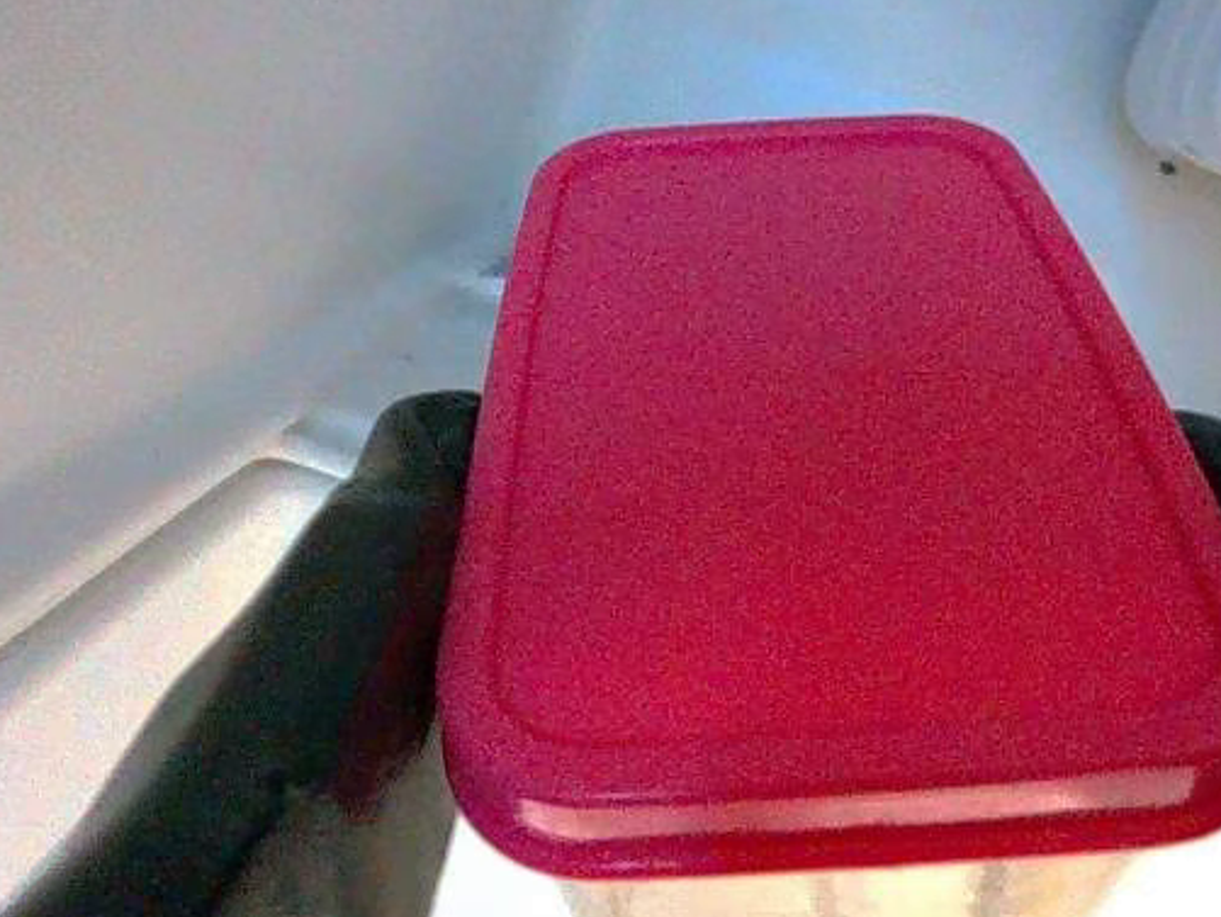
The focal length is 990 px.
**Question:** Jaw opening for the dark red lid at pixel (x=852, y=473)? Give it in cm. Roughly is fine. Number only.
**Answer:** 6

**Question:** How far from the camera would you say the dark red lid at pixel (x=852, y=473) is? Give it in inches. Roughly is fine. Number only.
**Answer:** 3

